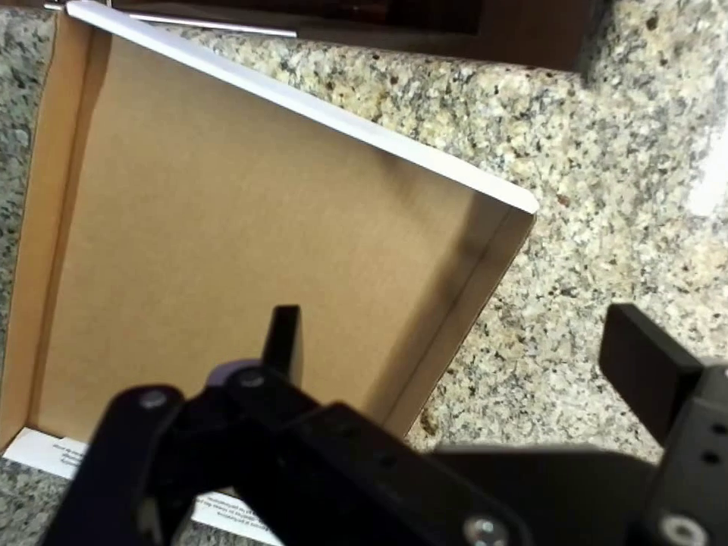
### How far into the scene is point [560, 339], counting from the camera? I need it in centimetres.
46.0 cm.

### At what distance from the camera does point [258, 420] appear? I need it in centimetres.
10.2 cm.

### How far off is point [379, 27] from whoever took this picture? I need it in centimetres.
38.0 cm.

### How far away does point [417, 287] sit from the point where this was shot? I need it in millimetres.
443 mm.

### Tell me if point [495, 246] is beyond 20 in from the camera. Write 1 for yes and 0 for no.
0

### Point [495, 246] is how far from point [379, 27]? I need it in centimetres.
17.5 cm.

